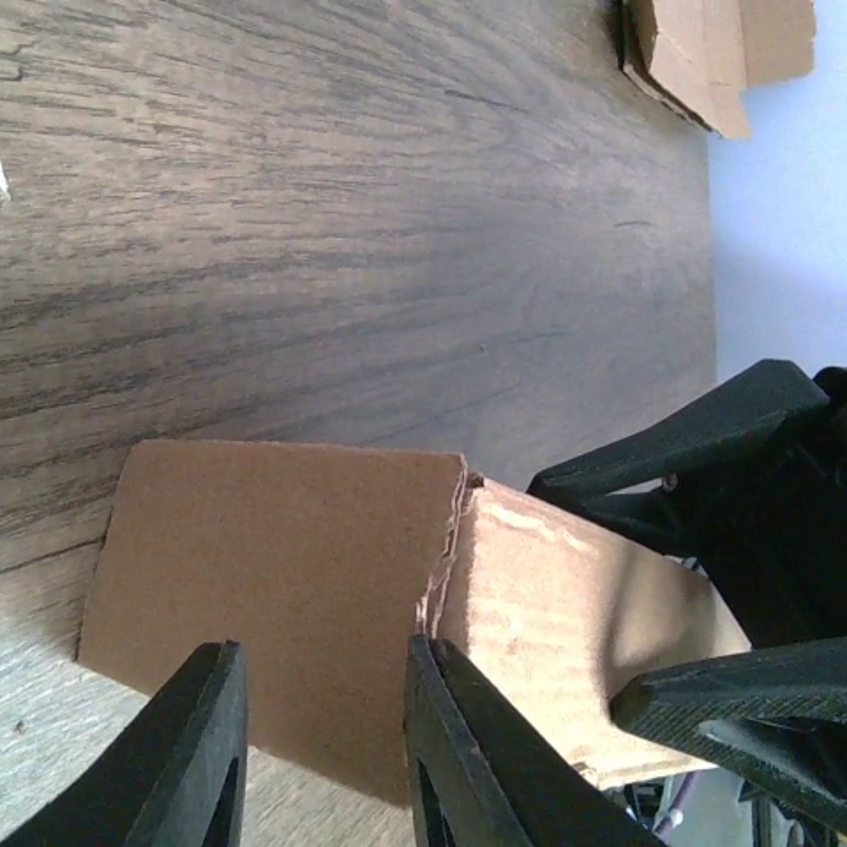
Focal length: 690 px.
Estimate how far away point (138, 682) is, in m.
0.14
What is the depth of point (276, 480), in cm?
13.1
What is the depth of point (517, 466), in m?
0.32
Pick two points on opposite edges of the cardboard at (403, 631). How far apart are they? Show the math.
True size ≈ 4.9 cm
Endpoints: (341, 780), (470, 474)
Size in the image = √((470 - 341)² + (780 - 474)²) = 332 px
